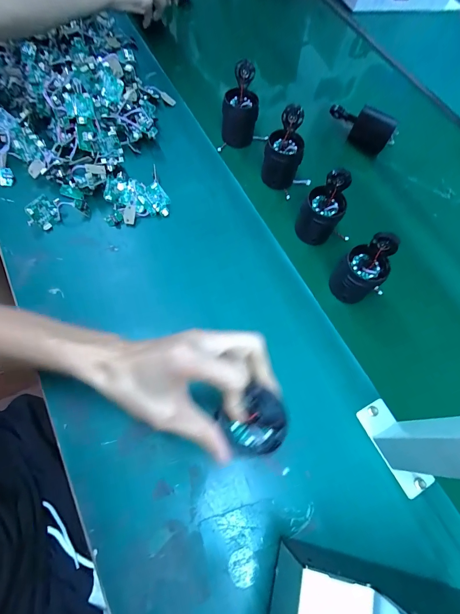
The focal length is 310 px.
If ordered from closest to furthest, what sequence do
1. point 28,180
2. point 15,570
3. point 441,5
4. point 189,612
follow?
point 189,612 < point 15,570 < point 28,180 < point 441,5

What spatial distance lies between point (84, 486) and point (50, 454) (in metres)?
0.145

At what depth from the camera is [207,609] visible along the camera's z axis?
27.9 centimetres

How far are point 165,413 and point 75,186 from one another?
14.54 inches

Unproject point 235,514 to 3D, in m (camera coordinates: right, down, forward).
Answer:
(0.006, 0.211, 0.313)

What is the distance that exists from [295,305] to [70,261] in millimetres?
316

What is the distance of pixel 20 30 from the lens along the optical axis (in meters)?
0.425

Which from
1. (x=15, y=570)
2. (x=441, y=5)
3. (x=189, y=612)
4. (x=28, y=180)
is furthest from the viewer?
(x=441, y=5)

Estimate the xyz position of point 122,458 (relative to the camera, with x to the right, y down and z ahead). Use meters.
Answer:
(-0.115, 0.162, 0.328)

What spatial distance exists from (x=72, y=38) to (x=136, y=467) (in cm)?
63.0

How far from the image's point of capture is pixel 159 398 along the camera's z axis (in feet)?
0.728

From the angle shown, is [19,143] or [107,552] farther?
[19,143]

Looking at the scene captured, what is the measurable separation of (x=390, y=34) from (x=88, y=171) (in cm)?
91.1

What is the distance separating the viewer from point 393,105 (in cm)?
91.3

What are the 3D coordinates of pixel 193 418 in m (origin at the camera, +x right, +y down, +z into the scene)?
(-0.027, 0.083, 0.227)

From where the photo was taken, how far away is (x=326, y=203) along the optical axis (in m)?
0.417

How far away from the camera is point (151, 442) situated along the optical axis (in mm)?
335

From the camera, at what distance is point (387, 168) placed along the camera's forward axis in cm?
55.0

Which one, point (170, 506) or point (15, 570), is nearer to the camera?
point (170, 506)

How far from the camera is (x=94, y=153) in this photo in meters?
0.452

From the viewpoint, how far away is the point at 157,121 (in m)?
0.502

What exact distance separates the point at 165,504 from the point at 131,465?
53 millimetres

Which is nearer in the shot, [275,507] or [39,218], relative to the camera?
[275,507]
